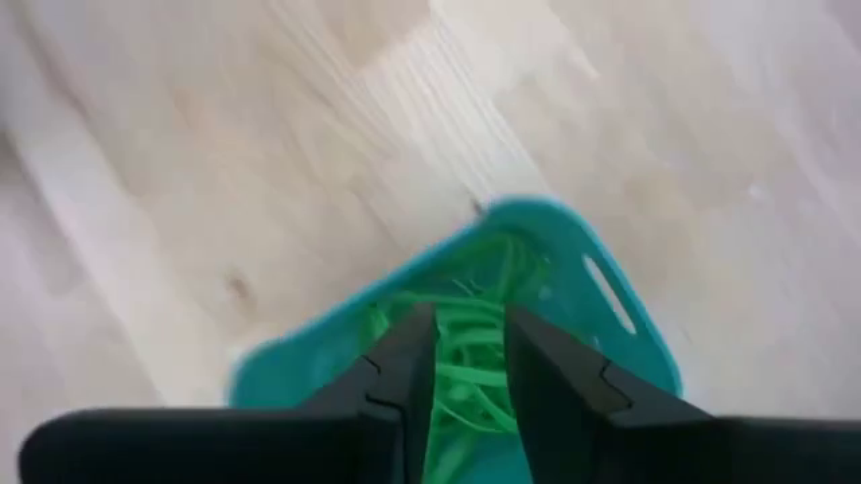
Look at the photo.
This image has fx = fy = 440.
The lateral offset of the teal basket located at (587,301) from the gripper fingertips is 5.8 cm right.
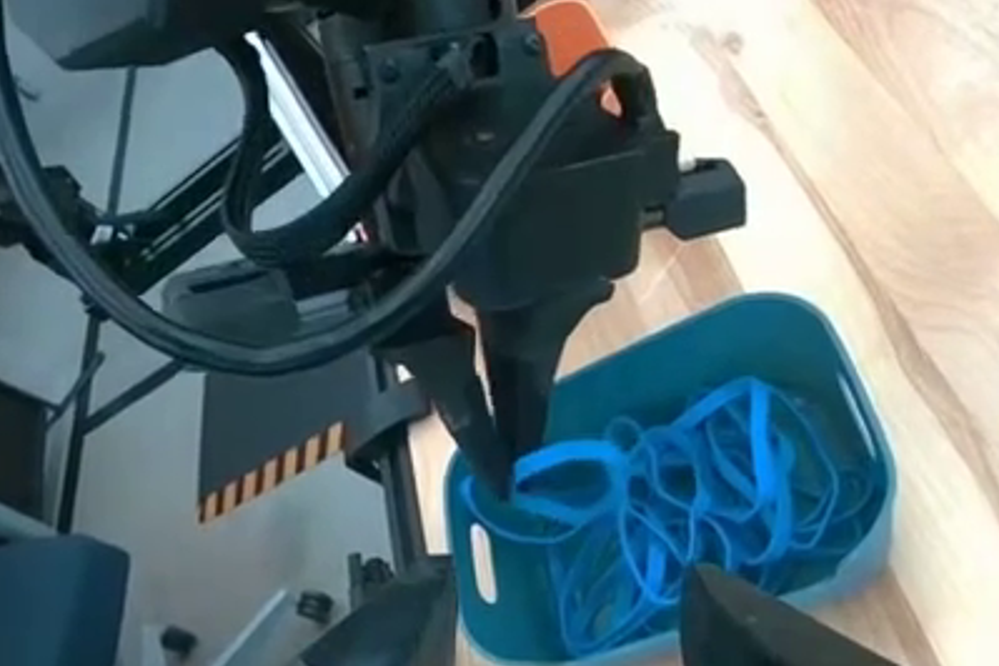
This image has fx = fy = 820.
The lateral offset of the blue basket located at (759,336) from the gripper fingertips is 8.2 cm right.
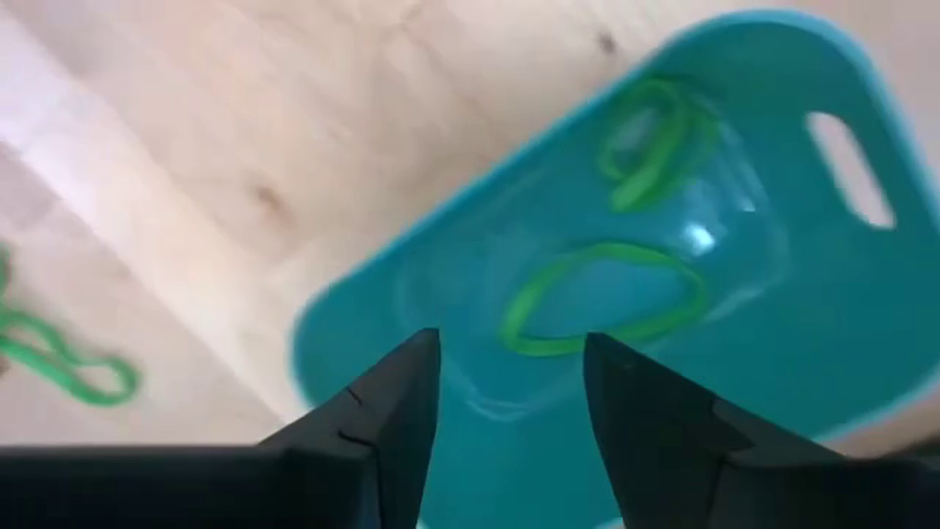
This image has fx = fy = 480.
The lateral offset of the teal basket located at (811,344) from the gripper fingertips is 8.8 cm right.
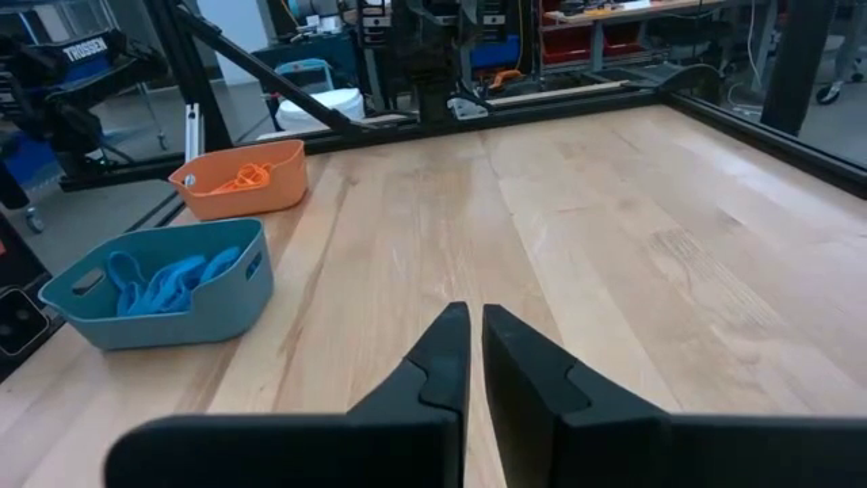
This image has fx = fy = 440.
The lateral offset of the teal basket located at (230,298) from the gripper fingertips is 15.9 cm left.
